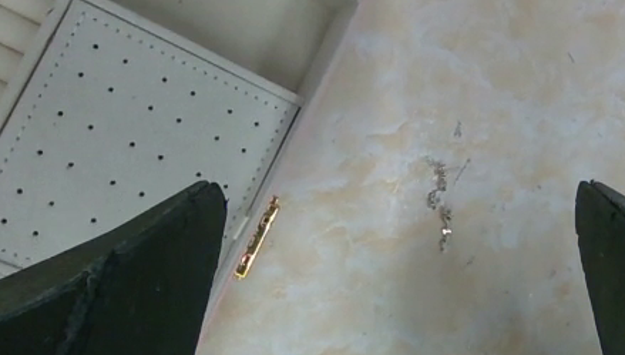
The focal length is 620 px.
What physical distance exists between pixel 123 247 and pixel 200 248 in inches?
1.28

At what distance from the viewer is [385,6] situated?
0.343 meters

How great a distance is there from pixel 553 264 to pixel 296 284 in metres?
0.166

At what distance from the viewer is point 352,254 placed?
35.9cm

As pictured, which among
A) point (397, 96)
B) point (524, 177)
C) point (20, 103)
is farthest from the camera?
point (524, 177)

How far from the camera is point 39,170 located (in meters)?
0.250

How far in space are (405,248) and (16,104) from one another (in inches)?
8.48

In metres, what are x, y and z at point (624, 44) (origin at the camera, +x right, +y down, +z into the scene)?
(0.206, -0.087, 0.378)

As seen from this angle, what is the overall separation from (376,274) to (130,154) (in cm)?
16.7

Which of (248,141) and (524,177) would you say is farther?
(524,177)

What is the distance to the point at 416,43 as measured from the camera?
0.349 metres

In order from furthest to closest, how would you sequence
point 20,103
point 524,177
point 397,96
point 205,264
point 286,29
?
1. point 524,177
2. point 397,96
3. point 286,29
4. point 20,103
5. point 205,264

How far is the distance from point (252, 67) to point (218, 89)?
39 millimetres

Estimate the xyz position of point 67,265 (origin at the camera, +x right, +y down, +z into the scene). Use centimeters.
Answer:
(-3.7, 1.3, 10.2)

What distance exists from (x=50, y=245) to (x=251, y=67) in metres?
0.111

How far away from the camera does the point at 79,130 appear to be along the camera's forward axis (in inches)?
9.86

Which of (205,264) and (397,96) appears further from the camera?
(397,96)

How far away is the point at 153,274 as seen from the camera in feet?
0.378

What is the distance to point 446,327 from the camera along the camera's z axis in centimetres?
37.7

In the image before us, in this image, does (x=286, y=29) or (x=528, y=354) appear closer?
(x=286, y=29)

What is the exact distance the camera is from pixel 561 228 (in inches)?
15.19

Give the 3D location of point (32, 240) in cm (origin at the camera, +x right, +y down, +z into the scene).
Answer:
(-10.5, 2.3, 25.2)

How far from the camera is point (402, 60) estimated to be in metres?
0.349
